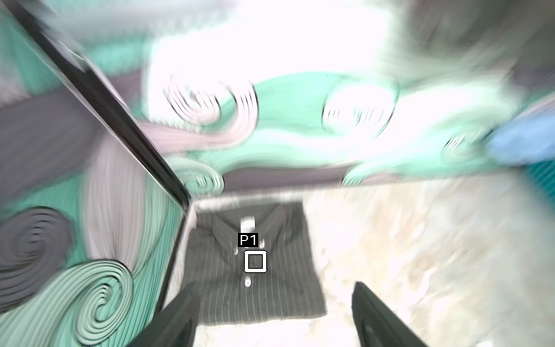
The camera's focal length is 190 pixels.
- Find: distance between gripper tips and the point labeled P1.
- 33.6 cm
